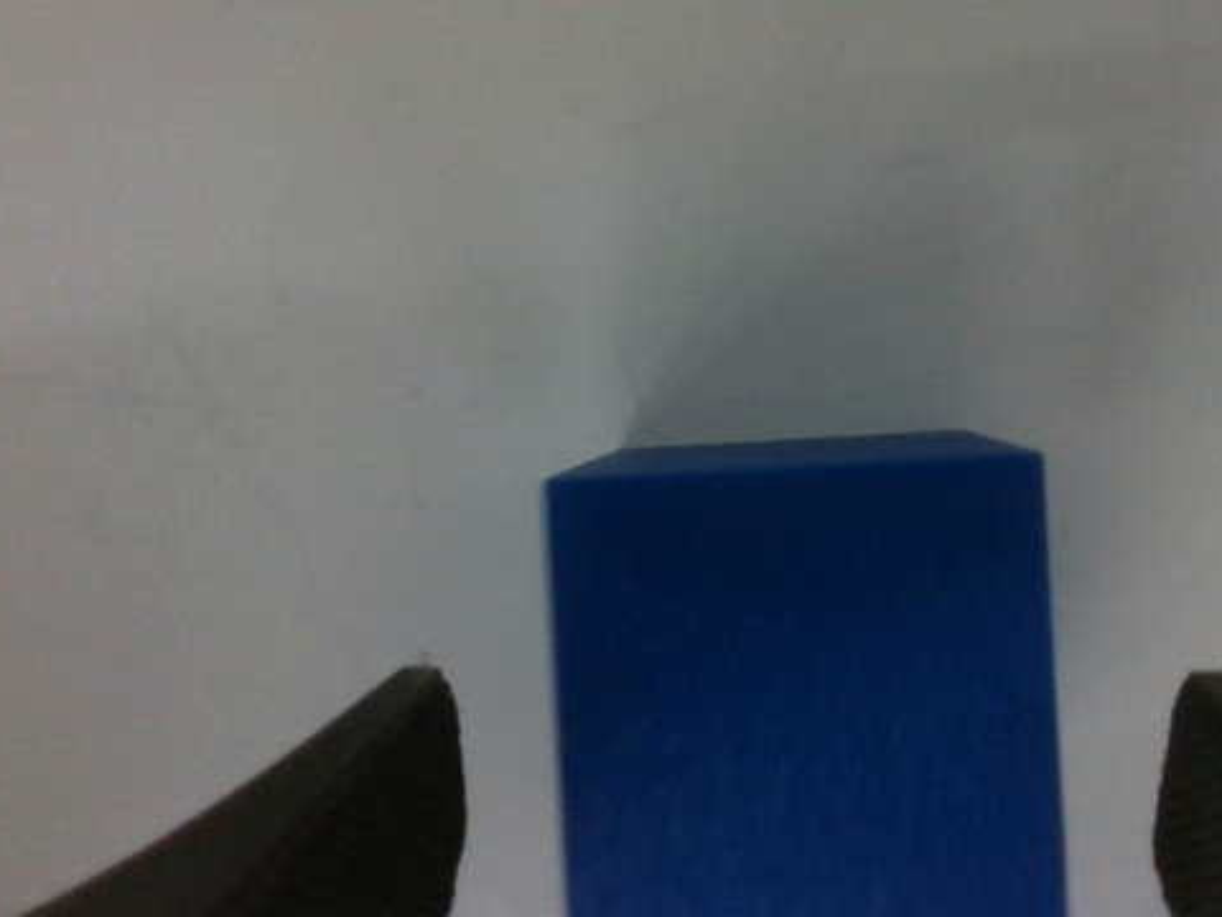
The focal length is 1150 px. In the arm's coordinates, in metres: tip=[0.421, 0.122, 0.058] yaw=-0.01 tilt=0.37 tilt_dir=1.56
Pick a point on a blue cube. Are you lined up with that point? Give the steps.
Blue cube: at (803, 582)
Spot straight below the gripper: (797, 775)
Gap right in the picture ≈ 0.001 m
Gap up in the picture ≈ 0.020 m
Picture right, in the arm's axes = (cos(yaw), sin(yaw)) = (cos(-0.01), sin(-0.01)) = (1.000, -0.010)
Picture up, in the arm's axes = (-sin(yaw), cos(yaw)) = (0.010, 1.000)
Move = gap right × picture right + gap up × picture up = 0.001 × (1.000, -0.010) + 0.020 × (0.010, 1.000) = (0.001, 0.020) m
Goal = tip + move = (0.421, 0.122) + (0.001, 0.020) = (0.422, 0.142) m
Length of the move = √(0.001² + 0.020²) = 0.02002 m
Lined up (within 0.02 m)? 0.02002 ≥ 0.02, so no
